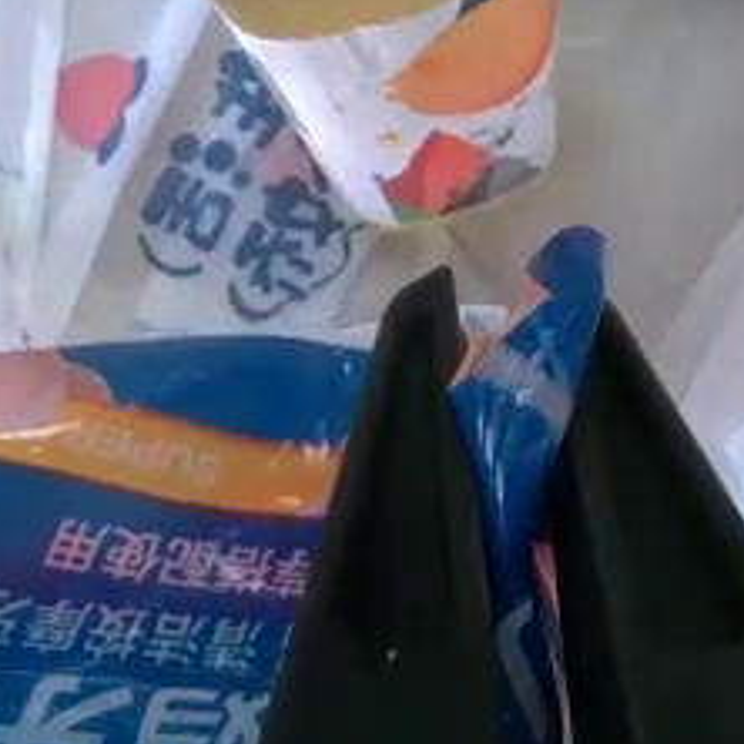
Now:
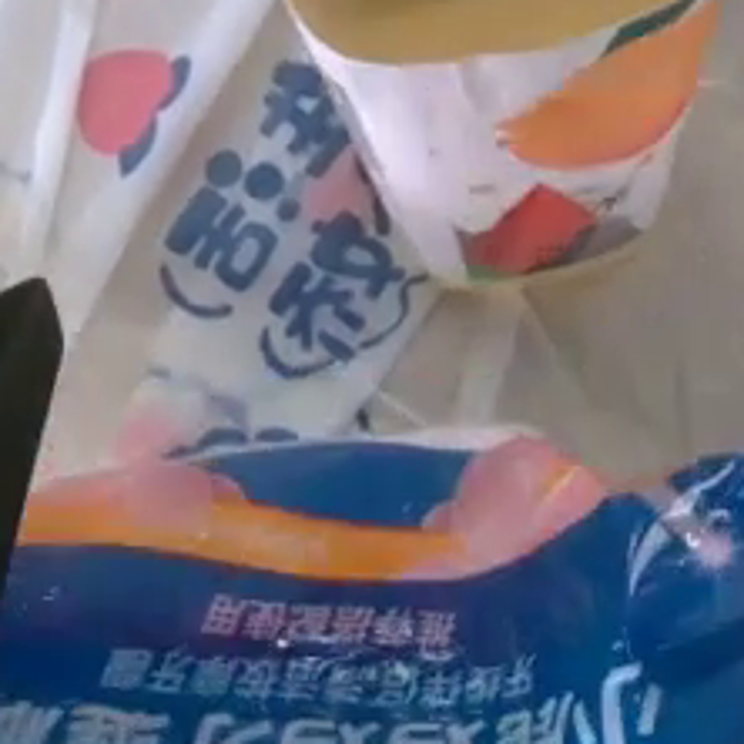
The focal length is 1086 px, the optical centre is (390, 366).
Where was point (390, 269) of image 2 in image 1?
[332, 221]
